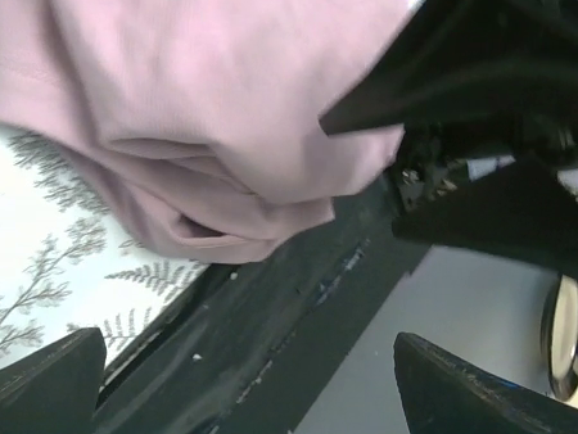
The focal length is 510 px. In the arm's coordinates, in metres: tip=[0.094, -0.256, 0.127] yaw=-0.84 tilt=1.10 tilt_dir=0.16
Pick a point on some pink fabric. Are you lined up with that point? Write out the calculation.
Pink fabric: pixel (180, 85)
Spot straight below the gripper: (73, 318)
Error right in the image ≈ 0.014 m
Error up in the image ≈ 0.092 m
Image right, in the arm's axes = (cos(yaw), sin(yaw)) = (cos(-0.84), sin(-0.84)) = (0.667, -0.745)
Image up, in the arm's axes = (-sin(yaw), cos(yaw)) = (0.745, 0.667)
Move = error right × image right + error up × image up = 0.014 × (0.667, -0.745) + 0.092 × (0.745, 0.667) = (0.078, 0.051) m
Target = tip + move = (0.094, -0.256) + (0.078, 0.051) = (0.172, -0.205) m
Distance to move = √(0.078² + 0.051²) = 0.093 m
Lined up (within 0.02 m)? 0.093 ≥ 0.02, so no
